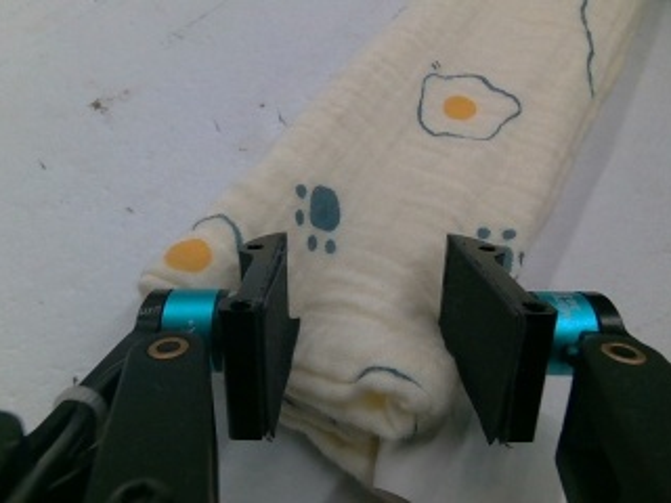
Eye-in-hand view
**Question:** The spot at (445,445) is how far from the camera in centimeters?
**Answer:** 9.2

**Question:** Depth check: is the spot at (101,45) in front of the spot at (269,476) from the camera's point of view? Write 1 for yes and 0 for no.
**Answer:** 0

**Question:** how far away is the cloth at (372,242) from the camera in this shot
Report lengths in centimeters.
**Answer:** 11.2

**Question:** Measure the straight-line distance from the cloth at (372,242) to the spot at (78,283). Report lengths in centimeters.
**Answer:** 7.5

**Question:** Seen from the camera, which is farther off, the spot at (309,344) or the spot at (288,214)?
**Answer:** spot at (288,214)

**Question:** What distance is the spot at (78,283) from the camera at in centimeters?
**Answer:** 11.4

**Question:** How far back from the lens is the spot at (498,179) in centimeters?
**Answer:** 13.0

